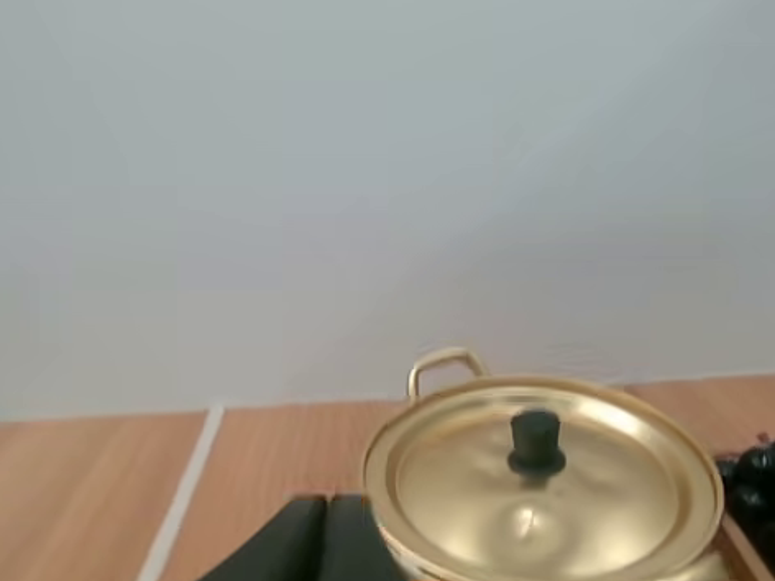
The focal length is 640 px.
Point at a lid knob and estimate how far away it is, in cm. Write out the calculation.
Location: (536, 455)
Endpoints: (536, 409), (536, 476)
Apparent span = 476 − 409 = 67 px
True span ≈ 3.2 cm
Depth = focal length × true span / apparent span = 640 × 3.2 / 67 = 30.6 cm
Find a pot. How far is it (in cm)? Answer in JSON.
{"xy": [549, 509], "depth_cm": 28.4}
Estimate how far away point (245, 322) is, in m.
0.494
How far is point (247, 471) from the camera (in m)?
0.449
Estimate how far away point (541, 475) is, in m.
0.299
